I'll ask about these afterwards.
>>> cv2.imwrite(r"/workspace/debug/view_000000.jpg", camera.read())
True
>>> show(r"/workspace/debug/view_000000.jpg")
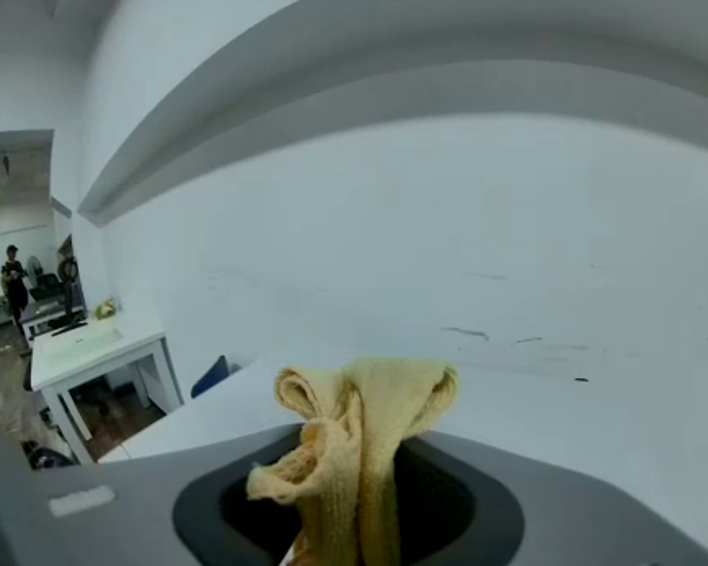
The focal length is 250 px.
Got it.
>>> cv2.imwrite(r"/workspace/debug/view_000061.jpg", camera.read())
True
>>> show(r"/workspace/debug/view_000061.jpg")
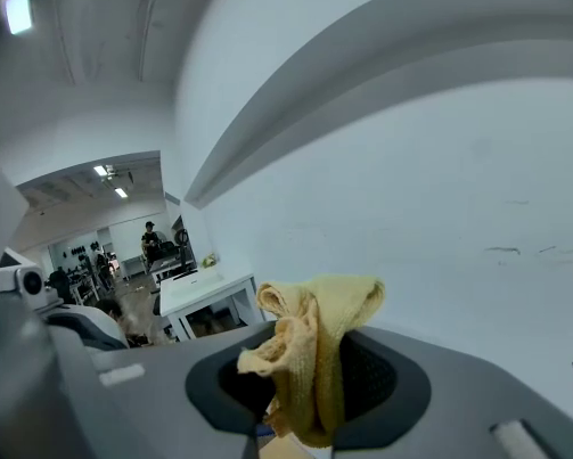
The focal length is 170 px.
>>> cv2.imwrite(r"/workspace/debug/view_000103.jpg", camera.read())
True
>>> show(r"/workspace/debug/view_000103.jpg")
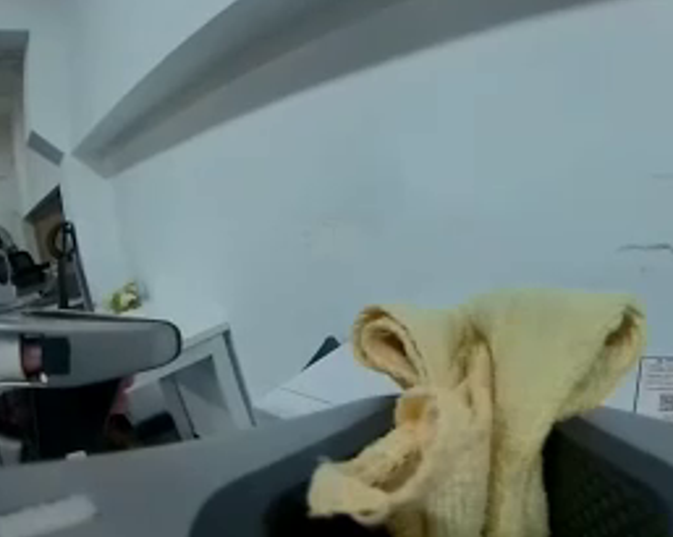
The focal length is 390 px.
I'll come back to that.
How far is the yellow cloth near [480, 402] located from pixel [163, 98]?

About 141.9 cm.

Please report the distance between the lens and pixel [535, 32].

I'd estimate 44.5 cm.

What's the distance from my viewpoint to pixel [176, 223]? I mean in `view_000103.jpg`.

It's about 146.2 cm away.

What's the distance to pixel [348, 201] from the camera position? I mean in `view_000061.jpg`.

The camera is 47.9 cm from pixel [348, 201].

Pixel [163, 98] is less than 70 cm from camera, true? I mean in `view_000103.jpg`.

Nope.

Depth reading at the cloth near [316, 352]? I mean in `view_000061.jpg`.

Maybe 7.8 cm.

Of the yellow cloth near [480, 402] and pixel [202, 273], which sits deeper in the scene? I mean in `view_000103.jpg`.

Pixel [202, 273] sits farther back.

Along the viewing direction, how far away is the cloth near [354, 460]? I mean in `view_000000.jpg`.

The camera is 7.8 cm from the cloth near [354, 460].

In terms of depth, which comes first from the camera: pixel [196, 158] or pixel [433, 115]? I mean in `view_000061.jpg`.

Pixel [433, 115] is closer.

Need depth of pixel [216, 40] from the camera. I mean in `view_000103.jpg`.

It's roughly 83.3 cm from the lens.

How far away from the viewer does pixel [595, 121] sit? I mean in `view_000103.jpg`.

About 41.9 cm from the camera.

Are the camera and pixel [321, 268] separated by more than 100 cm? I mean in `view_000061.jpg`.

Nope.

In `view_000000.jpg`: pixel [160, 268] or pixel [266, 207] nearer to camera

Going with pixel [266, 207].

